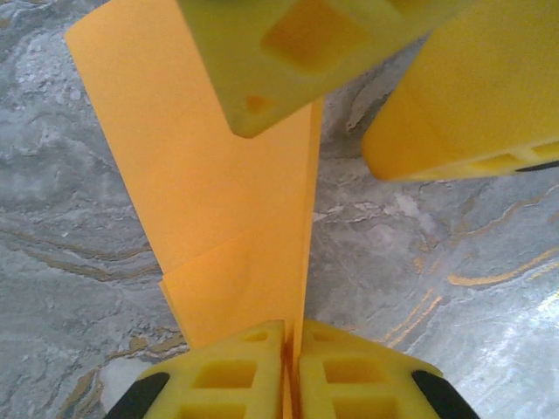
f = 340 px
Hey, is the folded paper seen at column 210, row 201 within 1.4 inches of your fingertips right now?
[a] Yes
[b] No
b
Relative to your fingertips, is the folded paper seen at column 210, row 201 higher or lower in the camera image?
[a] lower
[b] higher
b
